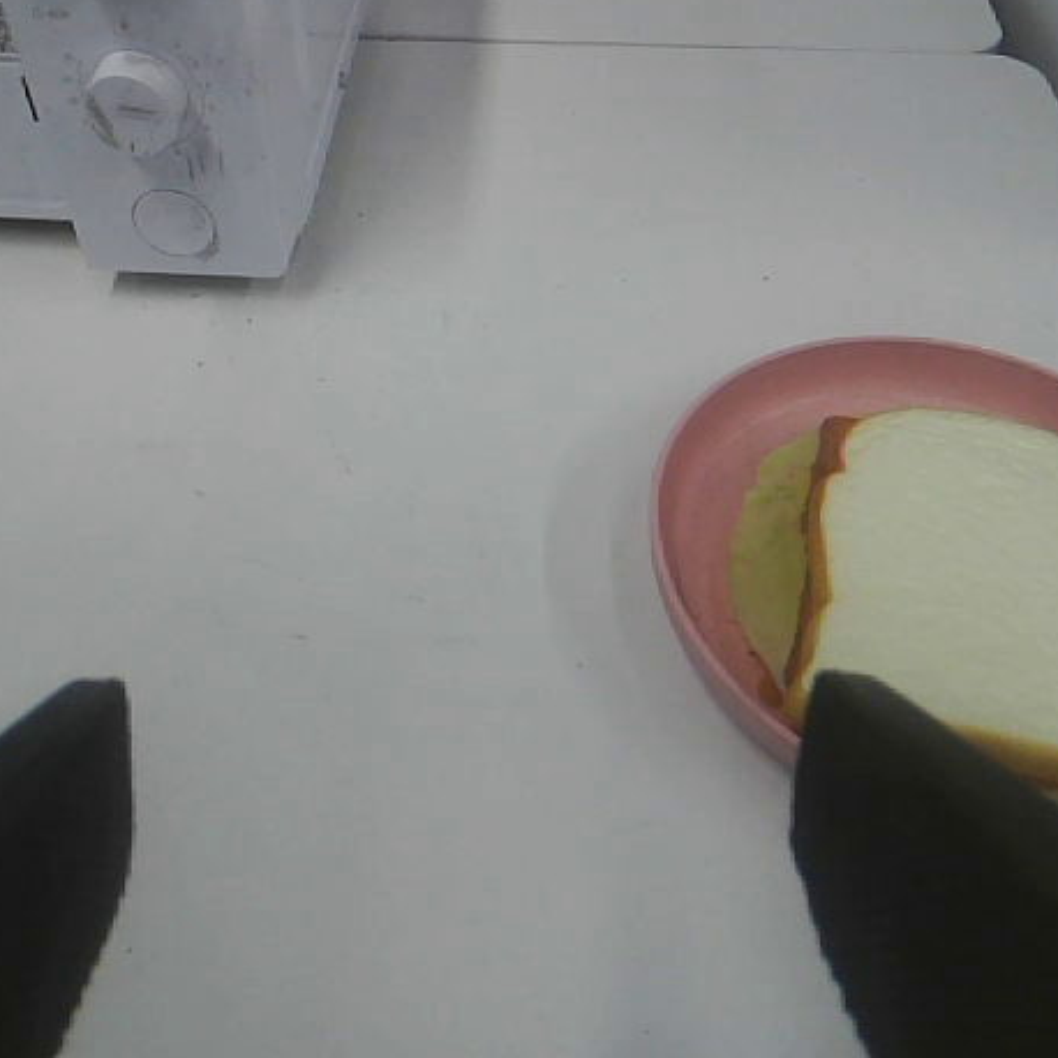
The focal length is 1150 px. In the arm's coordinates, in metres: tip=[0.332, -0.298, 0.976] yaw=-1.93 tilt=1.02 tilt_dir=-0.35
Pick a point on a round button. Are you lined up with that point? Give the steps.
Round button: at (174, 225)
Going straight down, the gripper lands: below the picture
Error right in the picture: about -0.121 m
Error up in the picture: about 0.341 m
Picture right, in the arm's axes = (cos(yaw), sin(yaw)) = (cos(-1.93), sin(-1.93)) = (-0.352, -0.936)
Picture up, in the arm's axes = (-sin(yaw), cos(yaw)) = (0.936, -0.352)
Move = error right * picture right + error up * picture up = -0.121 * (-0.352, -0.936) + 0.341 * (0.936, -0.352) = (0.362, -0.007) m
Target = tip + move = (0.332, -0.298) + (0.362, -0.007) = (0.694, -0.305) m
Distance to move = sqrt(0.362^2 + (-0.007)^2) = 0.362 m
Lined up (within 0.02 m)? 0.362 >= 0.02, so no
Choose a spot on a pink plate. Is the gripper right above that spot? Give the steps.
Pink plate: at (779, 398)
Going straight down, the gripper lands: below the picture
Error right in the picture: about 0.133 m
Error up in the picture: about 0.254 m
Picture right, in the arm's axes = (cos(yaw), sin(yaw)) = (cos(-1.93), sin(-1.93)) = (-0.352, -0.936)
Picture up, in the arm's axes = (-sin(yaw), cos(yaw)) = (0.936, -0.352)
Move = error right * picture right + error up * picture up = 0.133 * (-0.352, -0.936) + 0.254 * (0.936, -0.352) = (0.191, -0.214) m
Target = tip + move = (0.332, -0.298) + (0.191, -0.214) = (0.523, -0.512) m
Distance to move = sqrt(0.191^2 + (-0.214)^2) = 0.287 m
Lined up (within 0.02 m)? 0.287 >= 0.02, so no
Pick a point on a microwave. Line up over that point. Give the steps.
Microwave: at (144, 98)
Going straight down, the gripper lands: below the picture
Error right in the picture: about -0.116 m
Error up in the picture: about 0.329 m
Picture right, in the arm's axes = (cos(yaw), sin(yaw)) = (cos(-1.93), sin(-1.93)) = (-0.352, -0.936)
Picture up, in the arm's axes = (-sin(yaw), cos(yaw)) = (0.936, -0.352)
Move = error right * picture right + error up * picture up = -0.116 * (-0.352, -0.936) + 0.329 * (0.936, -0.352) = (0.349, -0.007) m
Target = tip + move = (0.332, -0.298) + (0.349, -0.007) = (0.681, -0.305) m
Distance to move = sqrt(0.349^2 + (-0.007)^2) = 0.349 m
Already lined up (within 0.02 m)? 0.349 >= 0.02, so no
